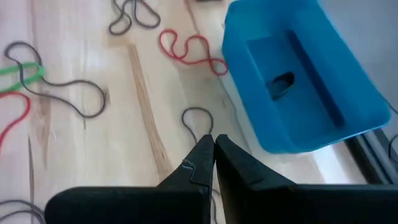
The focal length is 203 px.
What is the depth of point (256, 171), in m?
0.07
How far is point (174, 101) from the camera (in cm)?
25.0
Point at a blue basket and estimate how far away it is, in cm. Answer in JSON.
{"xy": [280, 83], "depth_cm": 26.4}
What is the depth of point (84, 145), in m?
0.22
